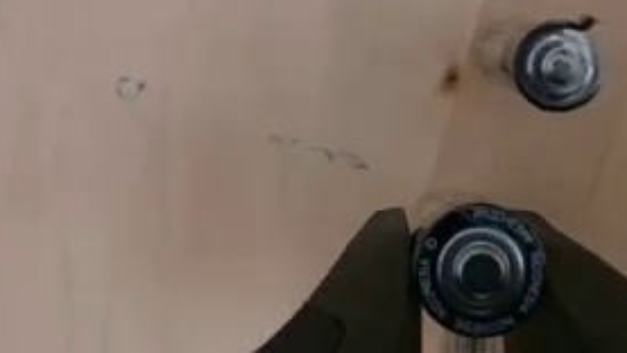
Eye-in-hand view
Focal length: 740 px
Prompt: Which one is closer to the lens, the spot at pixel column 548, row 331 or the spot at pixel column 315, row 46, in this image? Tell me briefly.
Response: the spot at pixel column 548, row 331

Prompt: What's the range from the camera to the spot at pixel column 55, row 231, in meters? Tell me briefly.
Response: Depth: 0.131 meters.

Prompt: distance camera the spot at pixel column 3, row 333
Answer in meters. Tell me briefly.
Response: Depth: 0.136 meters.

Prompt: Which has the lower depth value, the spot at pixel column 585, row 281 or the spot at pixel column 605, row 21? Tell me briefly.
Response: It looks like the spot at pixel column 585, row 281 is nearer.

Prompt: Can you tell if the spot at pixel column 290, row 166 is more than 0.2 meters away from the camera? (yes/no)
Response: No.

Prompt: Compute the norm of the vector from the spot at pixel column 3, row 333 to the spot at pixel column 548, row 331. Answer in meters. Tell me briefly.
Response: Best guess: 0.098 meters.

